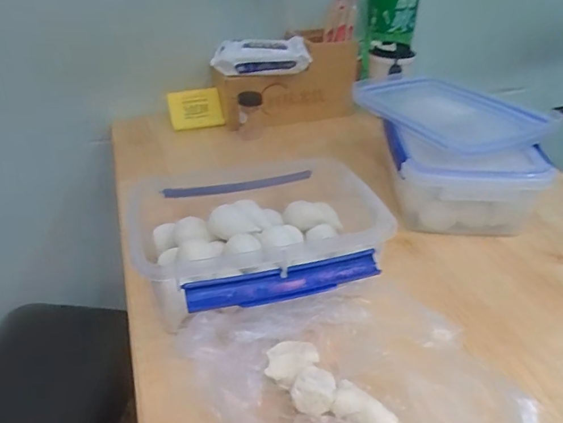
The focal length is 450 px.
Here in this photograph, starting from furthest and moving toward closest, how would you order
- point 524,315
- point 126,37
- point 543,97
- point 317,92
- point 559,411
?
1. point 543,97
2. point 317,92
3. point 126,37
4. point 524,315
5. point 559,411

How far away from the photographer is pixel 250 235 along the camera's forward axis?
493 millimetres

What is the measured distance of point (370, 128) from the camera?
80.6 centimetres

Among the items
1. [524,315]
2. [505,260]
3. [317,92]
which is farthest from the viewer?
[317,92]

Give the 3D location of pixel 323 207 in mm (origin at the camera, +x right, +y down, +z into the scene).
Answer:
(52, -5, 550)

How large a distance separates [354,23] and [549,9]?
609 millimetres

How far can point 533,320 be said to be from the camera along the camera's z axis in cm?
45.8

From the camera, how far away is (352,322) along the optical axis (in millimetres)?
425

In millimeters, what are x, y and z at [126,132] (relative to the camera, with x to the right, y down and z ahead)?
(-291, -149, 846)

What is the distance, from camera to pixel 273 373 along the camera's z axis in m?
0.371

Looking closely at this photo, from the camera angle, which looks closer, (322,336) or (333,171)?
(322,336)

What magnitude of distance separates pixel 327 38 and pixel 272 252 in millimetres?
568

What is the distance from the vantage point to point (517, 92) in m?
1.272

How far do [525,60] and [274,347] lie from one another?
119.4 cm

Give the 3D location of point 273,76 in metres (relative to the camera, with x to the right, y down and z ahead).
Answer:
(-0.015, -0.243, 0.808)

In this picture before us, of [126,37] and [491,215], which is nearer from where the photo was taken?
[491,215]

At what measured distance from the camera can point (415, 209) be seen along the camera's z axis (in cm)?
57.7

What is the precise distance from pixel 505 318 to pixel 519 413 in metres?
0.191

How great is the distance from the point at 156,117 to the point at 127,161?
0.109 metres

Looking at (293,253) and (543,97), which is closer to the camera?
(293,253)

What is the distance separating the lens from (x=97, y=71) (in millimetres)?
813

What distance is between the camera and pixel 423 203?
1.860 ft

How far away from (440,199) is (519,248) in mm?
115
